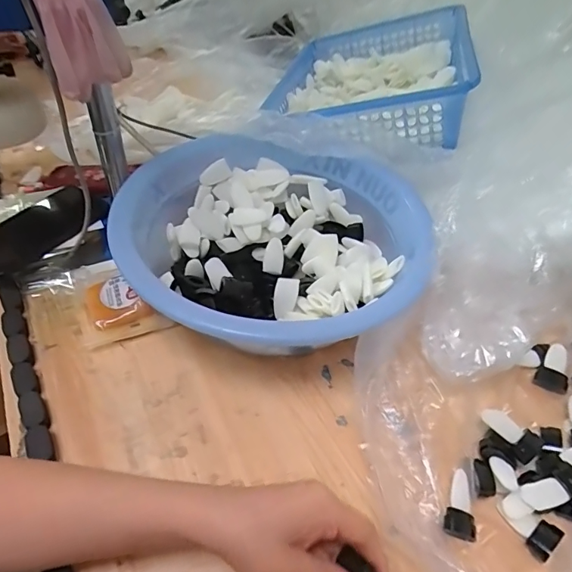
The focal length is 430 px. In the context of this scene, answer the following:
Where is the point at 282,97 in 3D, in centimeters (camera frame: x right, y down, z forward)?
(-0.6, -31.8, 72.6)

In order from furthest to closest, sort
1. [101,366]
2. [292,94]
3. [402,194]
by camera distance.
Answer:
[292,94], [402,194], [101,366]

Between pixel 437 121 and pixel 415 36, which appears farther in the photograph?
pixel 415 36

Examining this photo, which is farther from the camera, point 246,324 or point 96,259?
point 96,259

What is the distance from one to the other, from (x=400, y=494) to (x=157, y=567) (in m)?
0.206

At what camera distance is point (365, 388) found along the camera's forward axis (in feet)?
1.306

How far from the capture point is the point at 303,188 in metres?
0.592

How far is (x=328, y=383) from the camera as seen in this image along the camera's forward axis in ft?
1.510

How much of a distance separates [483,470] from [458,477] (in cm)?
3.3

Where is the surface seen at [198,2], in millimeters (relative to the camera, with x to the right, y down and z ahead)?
(-215, -696, 1060)

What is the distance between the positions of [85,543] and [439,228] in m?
0.395

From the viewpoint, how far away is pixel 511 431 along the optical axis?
16.12 inches

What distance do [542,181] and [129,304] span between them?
1.711 feet

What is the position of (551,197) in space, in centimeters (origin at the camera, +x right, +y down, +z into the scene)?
(33.8, -11.2, 54.8)

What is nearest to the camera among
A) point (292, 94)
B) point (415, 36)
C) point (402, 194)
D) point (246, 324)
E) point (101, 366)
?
point (246, 324)

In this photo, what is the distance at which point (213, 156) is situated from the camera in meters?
0.574

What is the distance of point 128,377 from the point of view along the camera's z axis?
17.45 inches

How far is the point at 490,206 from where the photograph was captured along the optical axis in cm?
51.8

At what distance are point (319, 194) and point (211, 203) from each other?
0.148m

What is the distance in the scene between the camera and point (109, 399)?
42.7 centimetres

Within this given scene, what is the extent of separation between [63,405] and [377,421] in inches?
12.11

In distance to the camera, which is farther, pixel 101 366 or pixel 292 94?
pixel 292 94

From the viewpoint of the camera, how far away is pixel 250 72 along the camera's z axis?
921 millimetres
